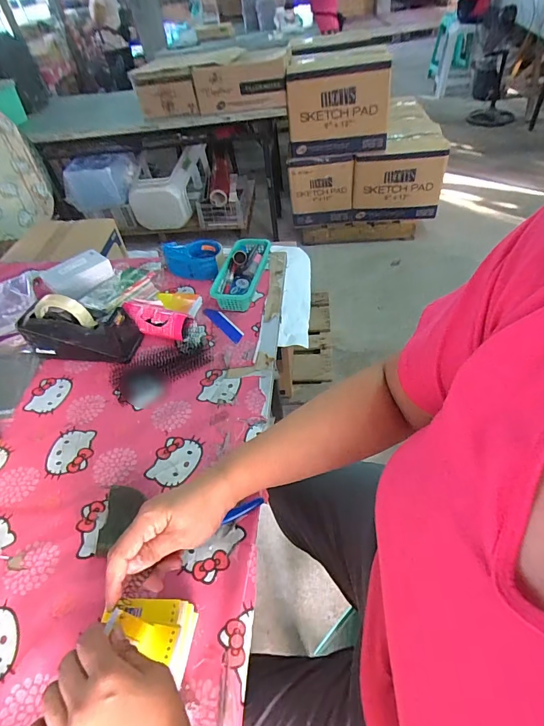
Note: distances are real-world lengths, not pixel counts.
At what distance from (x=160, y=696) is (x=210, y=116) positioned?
2.100m

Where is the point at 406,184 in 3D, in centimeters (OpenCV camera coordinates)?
(68.2, -90.6, 194.4)

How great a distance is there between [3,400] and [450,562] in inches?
31.34

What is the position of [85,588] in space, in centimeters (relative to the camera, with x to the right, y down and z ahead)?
(-23.2, 28.1, 47.7)

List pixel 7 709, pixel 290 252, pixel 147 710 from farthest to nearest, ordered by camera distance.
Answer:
pixel 290 252 > pixel 7 709 > pixel 147 710

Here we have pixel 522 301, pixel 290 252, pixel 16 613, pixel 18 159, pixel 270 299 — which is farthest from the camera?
pixel 18 159

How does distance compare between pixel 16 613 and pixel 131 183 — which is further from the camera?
pixel 131 183

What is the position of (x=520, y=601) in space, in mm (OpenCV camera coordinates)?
(116, 111, 179)

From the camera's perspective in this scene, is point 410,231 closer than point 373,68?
No

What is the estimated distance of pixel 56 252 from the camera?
1.284 m

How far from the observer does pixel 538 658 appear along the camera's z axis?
16.2cm

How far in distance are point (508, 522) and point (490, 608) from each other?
0.042m

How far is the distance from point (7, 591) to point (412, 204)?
217.6cm

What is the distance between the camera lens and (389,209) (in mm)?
2059

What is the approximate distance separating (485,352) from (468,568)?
0.409ft

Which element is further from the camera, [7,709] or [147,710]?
[7,709]

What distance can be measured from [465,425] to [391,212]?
2.074 m

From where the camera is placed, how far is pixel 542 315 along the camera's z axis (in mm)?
207

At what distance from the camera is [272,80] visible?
1.719m

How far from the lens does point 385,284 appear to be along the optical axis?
6.576 ft

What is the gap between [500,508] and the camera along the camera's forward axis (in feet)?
0.668

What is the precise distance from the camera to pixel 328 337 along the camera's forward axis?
162.9cm

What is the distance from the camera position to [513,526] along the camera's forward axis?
0.195m
